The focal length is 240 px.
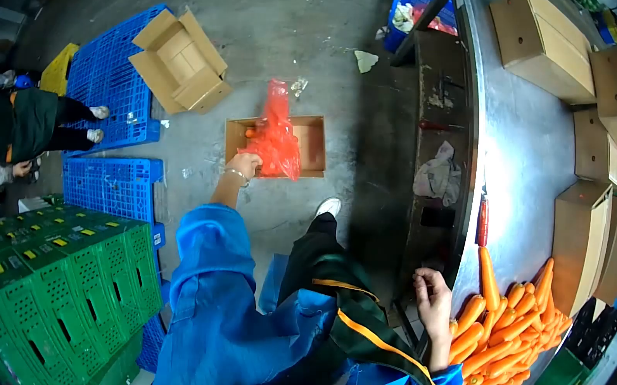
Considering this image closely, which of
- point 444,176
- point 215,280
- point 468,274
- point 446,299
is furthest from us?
point 444,176

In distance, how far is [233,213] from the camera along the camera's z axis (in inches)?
14.95

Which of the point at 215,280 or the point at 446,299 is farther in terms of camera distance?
the point at 446,299

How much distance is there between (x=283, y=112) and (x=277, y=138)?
5.24 inches

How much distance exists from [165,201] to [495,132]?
5.728ft

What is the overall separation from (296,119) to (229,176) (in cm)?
70.9

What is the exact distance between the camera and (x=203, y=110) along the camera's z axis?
123.2 centimetres

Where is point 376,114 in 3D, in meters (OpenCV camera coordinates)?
(0.385, -0.439, 1.263)

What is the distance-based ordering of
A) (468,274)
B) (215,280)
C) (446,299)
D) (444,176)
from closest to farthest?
(215,280) → (446,299) → (468,274) → (444,176)

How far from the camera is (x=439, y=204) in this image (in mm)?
814

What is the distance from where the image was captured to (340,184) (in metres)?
1.335

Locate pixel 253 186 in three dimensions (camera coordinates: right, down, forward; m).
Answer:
(-0.315, -0.035, 1.350)

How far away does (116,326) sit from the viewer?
81.9 cm

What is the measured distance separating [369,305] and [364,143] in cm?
102.8

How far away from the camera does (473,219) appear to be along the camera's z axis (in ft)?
1.518

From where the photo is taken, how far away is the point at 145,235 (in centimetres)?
122.5

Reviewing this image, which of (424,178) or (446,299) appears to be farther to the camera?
(424,178)

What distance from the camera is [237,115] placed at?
130.4cm

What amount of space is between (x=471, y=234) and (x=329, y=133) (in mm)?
978

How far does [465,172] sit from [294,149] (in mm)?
481

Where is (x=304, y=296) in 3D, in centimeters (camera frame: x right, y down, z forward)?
(-0.5, 13.1, 28.2)

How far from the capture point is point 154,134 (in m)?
1.297
